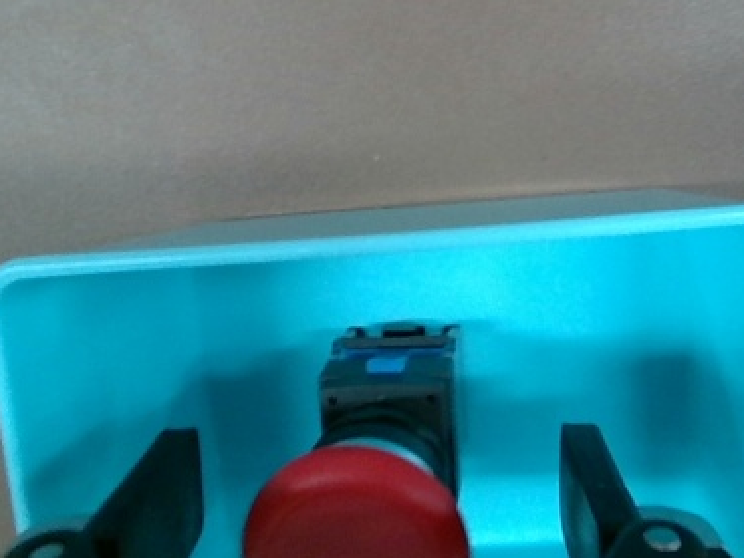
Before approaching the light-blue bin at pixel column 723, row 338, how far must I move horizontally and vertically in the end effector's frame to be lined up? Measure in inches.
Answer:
right by 3.0 inches and up by 0.9 inches
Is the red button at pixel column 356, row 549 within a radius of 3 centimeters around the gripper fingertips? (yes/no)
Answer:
no
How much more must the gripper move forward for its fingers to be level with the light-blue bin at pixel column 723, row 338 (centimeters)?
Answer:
0.9 centimeters
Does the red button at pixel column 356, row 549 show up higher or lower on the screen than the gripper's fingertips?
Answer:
lower
